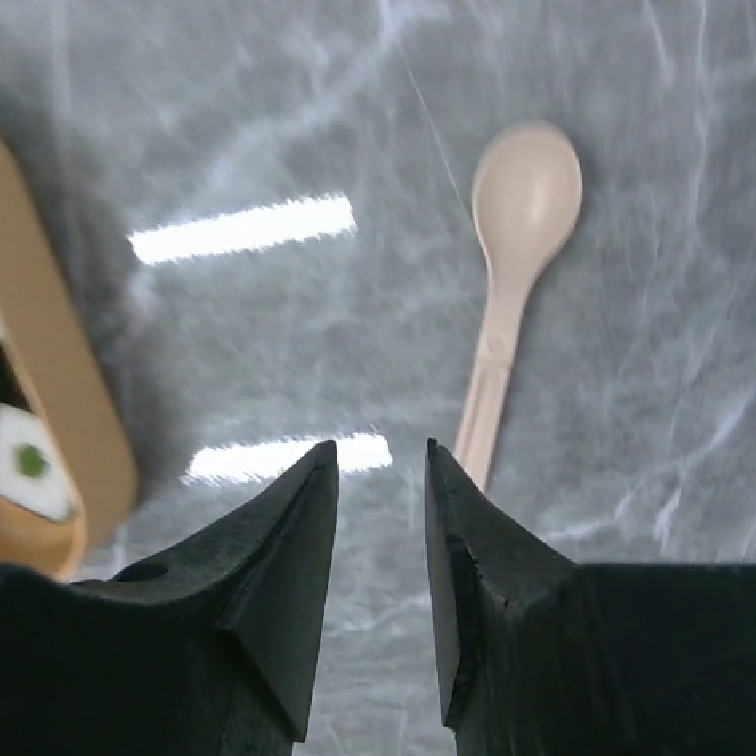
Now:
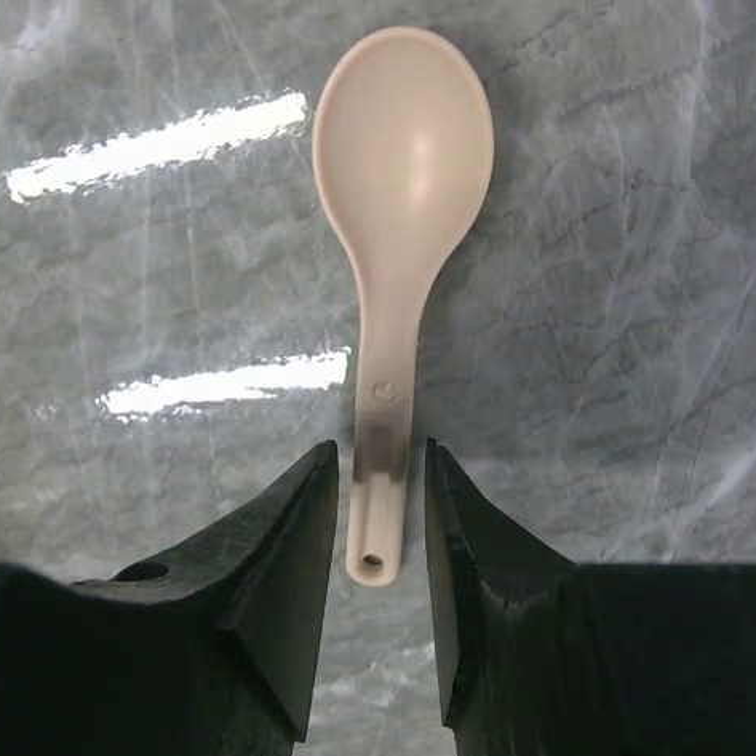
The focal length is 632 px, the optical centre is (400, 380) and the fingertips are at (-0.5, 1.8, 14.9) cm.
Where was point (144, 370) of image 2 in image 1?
[327, 329]
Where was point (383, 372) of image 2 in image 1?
[496, 334]
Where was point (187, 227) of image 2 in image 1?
[379, 236]
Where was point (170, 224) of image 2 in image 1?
[368, 233]
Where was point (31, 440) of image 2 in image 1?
[233, 377]
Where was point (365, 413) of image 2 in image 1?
[481, 362]
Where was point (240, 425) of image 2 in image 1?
[387, 373]
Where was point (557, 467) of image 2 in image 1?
[603, 416]
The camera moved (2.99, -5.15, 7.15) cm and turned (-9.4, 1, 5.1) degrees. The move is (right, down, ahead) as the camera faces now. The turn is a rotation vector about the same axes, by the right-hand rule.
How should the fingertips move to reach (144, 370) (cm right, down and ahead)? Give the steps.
Same point in image 1: (327, 329)
Lens distortion: small
Corrected for the turn = (327, 329) rotated by (9.4, -1, -5.1) degrees = (305, 230)
Parallax in x = 305 - 144 = 161 px
Pixels from centre = 305 - 400 = -95 px
Depth = (focal length * move right - pixels from centre * move ahead) / parallax = (632 * 2.99 - (-95) * 7.15) / 161 = (1889.68 - (-679.25)) / 161 = 2568.93 / 161 = 16.0 cm
Right of the camera = (x - centre x) * depth / focal length = (144 - 400) * 16.0 / 632 = -6.5 cm
Down from the camera = (y - centre y) * depth / focal length = (370 - 380) * 16.0 / 632 = -0.3 cm
Offset = (right, down, depth) - fingertips = (-6.5, -0.3, 16.0) - (-0.5, 1.8, 14.9) = (-6.0, -2.1, 1.1) cm
Is that point where the fingertips would close? no
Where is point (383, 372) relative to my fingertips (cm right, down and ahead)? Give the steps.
Same point in image 1: (496, 334)
Lens distortion: small
Corrected for the turn = (496, 334) rotated by (9.4, -1, -5.1) degrees = (478, 220)
Parallax in y = 220 - 372 = -152 px
Pixels from centre = 220 - 380 = -160 px
Depth = (focal length * move down - pixels from centre * move ahead) / parallax = (632 * (-5.15) - (-160) * 7.15) / (-152) = (-3254.8 - (-1144)) / (-152) = -2110.8 / (-152) = 13.9 cm
Right of the camera = (x - centre x) * depth / focal length = (383 - 400) * 13.9 / 632 = -0.4 cm
Down from the camera = (y - centre y) * depth / focal length = (372 - 380) * 13.9 / 632 = -0.2 cm
Offset = (right, down, depth) - fingertips = (-0.4, -0.2, 13.9) - (-0.5, 1.8, 14.9) = (0.1, -2.0, -1.0) cm
Is that point where the fingertips would close? no
